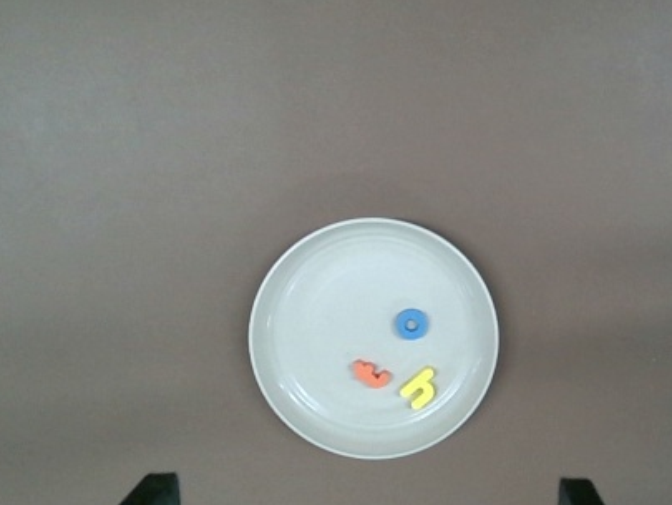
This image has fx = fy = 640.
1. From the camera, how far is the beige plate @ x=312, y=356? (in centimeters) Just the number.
54.0
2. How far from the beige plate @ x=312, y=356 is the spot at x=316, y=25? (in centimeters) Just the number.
26.4
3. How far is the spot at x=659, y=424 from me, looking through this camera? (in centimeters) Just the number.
51.4
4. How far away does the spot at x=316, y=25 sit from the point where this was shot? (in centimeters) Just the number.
50.5
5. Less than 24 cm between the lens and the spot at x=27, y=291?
No.
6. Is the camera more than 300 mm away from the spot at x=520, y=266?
Yes.
